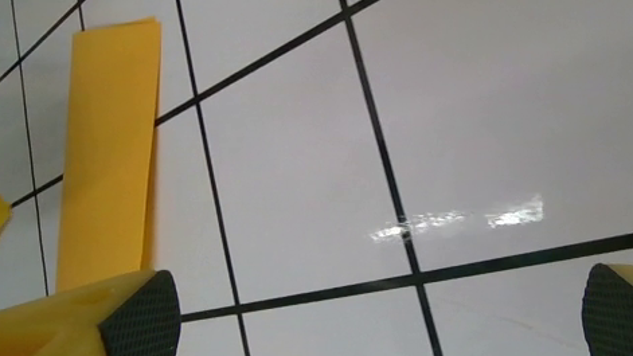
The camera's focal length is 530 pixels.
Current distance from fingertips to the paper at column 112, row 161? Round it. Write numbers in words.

ten inches

